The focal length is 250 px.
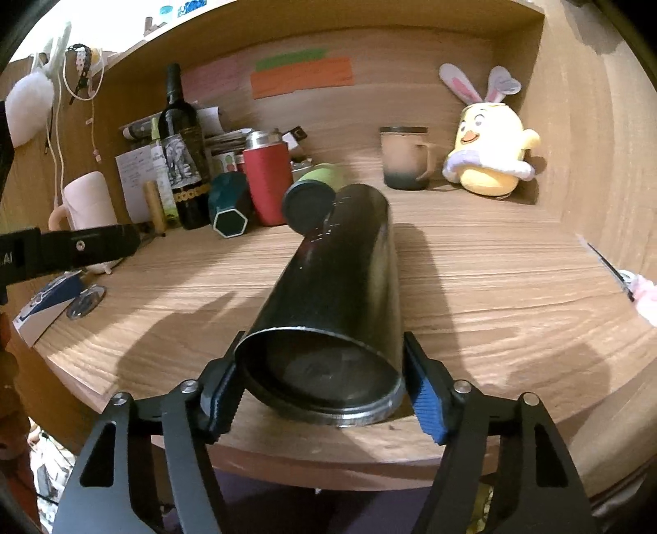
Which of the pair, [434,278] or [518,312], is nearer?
[518,312]

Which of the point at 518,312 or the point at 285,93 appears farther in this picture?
the point at 285,93

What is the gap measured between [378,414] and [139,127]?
1.829ft

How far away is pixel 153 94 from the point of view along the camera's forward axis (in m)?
0.393

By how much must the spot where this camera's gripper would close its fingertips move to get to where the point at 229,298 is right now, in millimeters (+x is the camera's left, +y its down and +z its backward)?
(80, -15, -71)

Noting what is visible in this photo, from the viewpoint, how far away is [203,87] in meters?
0.408

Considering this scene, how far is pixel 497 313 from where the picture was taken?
14.4cm

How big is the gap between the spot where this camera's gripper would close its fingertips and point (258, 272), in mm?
125

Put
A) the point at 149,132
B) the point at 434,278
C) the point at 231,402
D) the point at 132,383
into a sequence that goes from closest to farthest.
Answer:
the point at 231,402
the point at 132,383
the point at 434,278
the point at 149,132

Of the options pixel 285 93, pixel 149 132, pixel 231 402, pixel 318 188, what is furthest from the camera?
pixel 285 93

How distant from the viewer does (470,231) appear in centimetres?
25.8

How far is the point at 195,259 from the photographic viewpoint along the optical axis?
0.277 m

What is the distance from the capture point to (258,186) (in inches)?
11.99

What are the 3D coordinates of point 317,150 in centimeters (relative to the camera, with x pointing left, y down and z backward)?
(1.4, -24.9, -47.9)

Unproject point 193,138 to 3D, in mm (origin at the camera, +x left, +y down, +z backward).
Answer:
(204, -209, -318)

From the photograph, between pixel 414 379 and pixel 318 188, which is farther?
pixel 318 188

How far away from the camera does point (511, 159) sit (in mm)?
280

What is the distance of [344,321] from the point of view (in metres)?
0.082

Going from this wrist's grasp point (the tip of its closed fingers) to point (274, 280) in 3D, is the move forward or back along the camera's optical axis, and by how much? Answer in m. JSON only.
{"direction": "forward", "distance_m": 0.086}

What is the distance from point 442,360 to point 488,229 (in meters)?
0.218

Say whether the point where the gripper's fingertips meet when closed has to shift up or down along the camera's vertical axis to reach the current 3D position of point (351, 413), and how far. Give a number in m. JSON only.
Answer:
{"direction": "down", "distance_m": 0.026}

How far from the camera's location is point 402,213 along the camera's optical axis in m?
0.324

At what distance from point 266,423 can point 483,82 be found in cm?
63.2

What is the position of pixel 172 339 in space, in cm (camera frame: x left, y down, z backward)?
(11.3, 4.9, -15.9)

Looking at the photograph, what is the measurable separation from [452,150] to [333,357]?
52.2cm

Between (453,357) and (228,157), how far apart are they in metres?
0.435

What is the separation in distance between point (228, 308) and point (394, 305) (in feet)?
0.439
